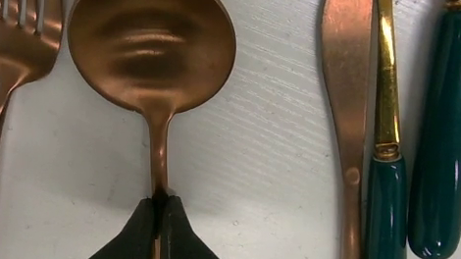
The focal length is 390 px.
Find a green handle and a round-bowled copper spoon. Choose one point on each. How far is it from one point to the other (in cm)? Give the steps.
Green handle: pixel (441, 165), depth ≈ 12.3 cm
Round-bowled copper spoon: pixel (151, 35), depth ≈ 11.7 cm
Offset across the image ≈ 10.0 cm
Depth offset = 12.3 - 11.7 = 0.6 cm
Distance = sqrt(offset across the image^2 + depth offset^2) = sqrt(10.0^2 + 0.6^2) = 10.0 cm
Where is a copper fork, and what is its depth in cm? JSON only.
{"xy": [21, 50], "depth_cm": 12.8}
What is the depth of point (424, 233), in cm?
13.1
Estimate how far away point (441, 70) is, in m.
0.114
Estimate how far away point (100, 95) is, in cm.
13.5
